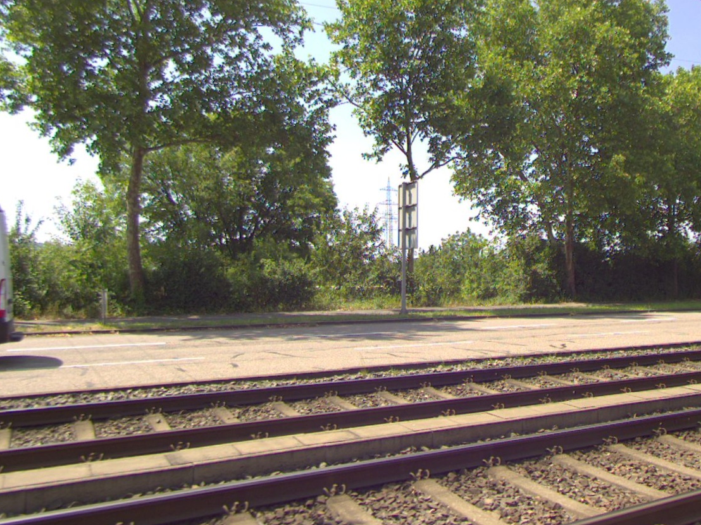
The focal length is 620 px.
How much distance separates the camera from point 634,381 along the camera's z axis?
7844mm

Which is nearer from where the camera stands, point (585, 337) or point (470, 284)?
point (585, 337)

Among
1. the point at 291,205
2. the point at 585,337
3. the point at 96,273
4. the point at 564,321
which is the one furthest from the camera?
the point at 291,205

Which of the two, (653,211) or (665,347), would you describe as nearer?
(665,347)

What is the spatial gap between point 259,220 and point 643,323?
2003 inches

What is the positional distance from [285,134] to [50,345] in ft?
37.8

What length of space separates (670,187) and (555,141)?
724cm

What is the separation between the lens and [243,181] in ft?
178

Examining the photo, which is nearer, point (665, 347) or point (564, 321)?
point (665, 347)

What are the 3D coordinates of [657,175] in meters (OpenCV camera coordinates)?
(15.98, -4.32, 31.15)

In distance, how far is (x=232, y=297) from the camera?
24.3m

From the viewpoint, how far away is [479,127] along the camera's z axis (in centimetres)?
2616

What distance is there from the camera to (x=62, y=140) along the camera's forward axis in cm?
2578

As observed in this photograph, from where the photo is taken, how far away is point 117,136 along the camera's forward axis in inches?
771

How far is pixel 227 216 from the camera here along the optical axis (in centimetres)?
6260

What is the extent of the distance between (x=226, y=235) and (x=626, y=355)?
57883 millimetres

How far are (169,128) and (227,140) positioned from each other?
9.00 ft

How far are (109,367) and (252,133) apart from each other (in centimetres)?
1297

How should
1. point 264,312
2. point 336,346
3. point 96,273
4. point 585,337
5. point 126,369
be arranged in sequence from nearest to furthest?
point 126,369 < point 96,273 < point 336,346 < point 585,337 < point 264,312

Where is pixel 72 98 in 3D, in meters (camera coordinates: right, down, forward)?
(-9.03, -5.15, 21.22)

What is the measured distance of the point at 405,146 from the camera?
2904 cm

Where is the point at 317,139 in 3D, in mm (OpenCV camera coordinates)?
(-1087, -3989, 21245)

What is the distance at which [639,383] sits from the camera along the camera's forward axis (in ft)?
25.7
